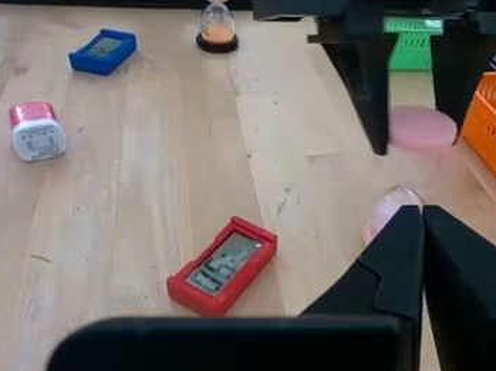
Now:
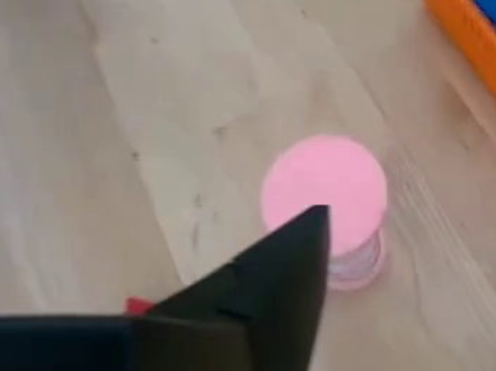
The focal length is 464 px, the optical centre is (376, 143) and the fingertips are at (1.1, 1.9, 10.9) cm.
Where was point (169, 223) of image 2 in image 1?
[263, 197]
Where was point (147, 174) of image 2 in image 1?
[254, 167]
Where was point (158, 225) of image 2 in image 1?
[255, 195]
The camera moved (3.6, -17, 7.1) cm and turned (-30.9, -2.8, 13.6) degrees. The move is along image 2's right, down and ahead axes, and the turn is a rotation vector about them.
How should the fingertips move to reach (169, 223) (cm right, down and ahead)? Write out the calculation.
Same point in image 1: (263, 197)
Lens distortion: small
Without the rotation = (263, 197) rotated by (30.9, 2.8, -13.6) degrees = (265, -37)
Parallax in y = -37 - 223 = -260 px
Pixels from centre = -37 - 143 = -180 px
Depth = (focal length * move down - pixels from centre * move ahead) / parallax = (464 * (-17) - (-180) * 7.1) / (-260) = (-7888 - (-1278)) / (-260) = -6610 / (-260) = 25.4 cm
Right of the camera = (x - centre x) * depth / focal length = (169 - 376) * 25.4 / 464 = -11.3 cm
Down from the camera = (y - centre y) * depth / focal length = (223 - 143) * 25.4 / 464 = 4.4 cm
From the fingertips = (right, down, depth) - fingertips = (-11.3, 4.4, 25.4) - (1.1, 1.9, 10.9) = (-12.4, 2.5, 14.5) cm
Between the fingers? no
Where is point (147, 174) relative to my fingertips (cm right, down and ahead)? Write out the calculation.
Same point in image 1: (254, 167)
Lens distortion: small
Without the rotation = (254, 167) rotated by (30.9, 2.8, -13.6) degrees = (244, -68)
Parallax in y = -68 - 174 = -242 px
Pixels from centre = -68 - 143 = -211 px
Depth = (focal length * move down - pixels from centre * move ahead) / parallax = (464 * (-17) - (-211) * 7.1) / (-242) = (-7888 - (-1498.1)) / (-242) = -6389.9 / (-242) = 26.4 cm
Right of the camera ≈ -13.2 cm
Down from the camera ≈ 1.8 cm
From the fingertips = (right, down, depth) - fingertips = (-13.2, 1.8, 26.4) - (1.1, 1.9, 10.9) = (-14.3, -0.1, 15.5) cm
Between the fingers? no
